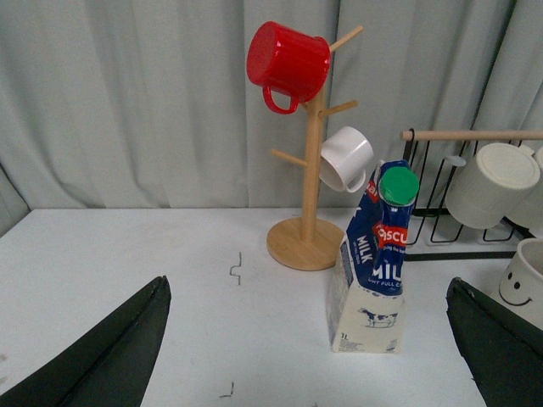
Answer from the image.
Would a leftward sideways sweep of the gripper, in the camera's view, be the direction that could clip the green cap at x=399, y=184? no
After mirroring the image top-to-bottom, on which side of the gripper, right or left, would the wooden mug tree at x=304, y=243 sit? right
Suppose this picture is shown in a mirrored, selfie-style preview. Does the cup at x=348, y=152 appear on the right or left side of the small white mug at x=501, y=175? right
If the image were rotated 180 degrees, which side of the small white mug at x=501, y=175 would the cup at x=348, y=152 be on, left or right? right
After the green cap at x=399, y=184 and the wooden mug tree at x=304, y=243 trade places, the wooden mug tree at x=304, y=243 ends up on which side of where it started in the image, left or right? right
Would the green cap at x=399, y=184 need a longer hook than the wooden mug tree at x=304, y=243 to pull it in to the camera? no
